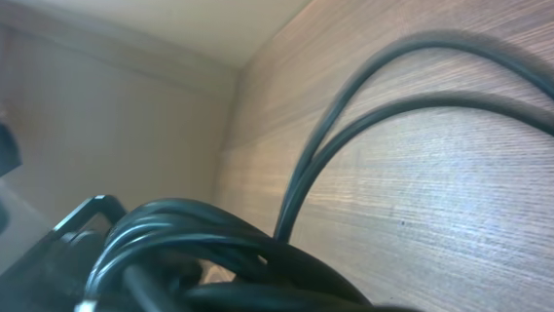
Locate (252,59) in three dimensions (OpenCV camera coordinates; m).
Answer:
(-0.069, -0.271, 0.889)

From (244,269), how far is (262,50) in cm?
81.4

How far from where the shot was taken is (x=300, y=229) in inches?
17.96

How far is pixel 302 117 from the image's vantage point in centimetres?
52.8

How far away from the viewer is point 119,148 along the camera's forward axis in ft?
2.793

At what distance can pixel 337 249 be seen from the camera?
0.371 m

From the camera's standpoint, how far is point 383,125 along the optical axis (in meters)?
0.349

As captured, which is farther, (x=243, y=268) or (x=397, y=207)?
(x=397, y=207)

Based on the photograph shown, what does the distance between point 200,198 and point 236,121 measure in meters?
0.248

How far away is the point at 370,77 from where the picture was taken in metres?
0.388

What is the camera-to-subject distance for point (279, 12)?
665mm

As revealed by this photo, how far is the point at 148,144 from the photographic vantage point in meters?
0.878

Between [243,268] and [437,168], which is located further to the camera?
[437,168]

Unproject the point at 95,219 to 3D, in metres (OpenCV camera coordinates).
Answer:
(-0.085, 0.030, 0.145)

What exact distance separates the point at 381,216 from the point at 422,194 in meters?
0.052

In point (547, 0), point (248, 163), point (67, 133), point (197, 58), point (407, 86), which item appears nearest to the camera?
point (547, 0)

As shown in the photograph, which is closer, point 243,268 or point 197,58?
point 243,268

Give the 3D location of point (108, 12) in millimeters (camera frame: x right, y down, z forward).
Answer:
(-439, -374, 800)

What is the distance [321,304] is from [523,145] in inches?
8.85

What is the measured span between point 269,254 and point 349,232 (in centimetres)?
29.9

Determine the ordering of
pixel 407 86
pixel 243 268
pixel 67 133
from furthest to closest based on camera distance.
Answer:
pixel 67 133 > pixel 407 86 > pixel 243 268

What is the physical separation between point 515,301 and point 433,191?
9.5 centimetres

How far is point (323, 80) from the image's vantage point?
19.32 inches
